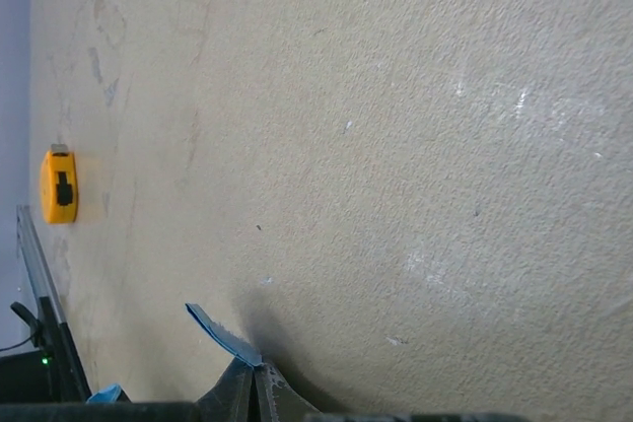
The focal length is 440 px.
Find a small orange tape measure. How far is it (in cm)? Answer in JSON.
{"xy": [59, 187], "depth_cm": 35.7}
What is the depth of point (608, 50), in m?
0.068
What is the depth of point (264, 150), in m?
0.145
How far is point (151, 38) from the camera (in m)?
0.215
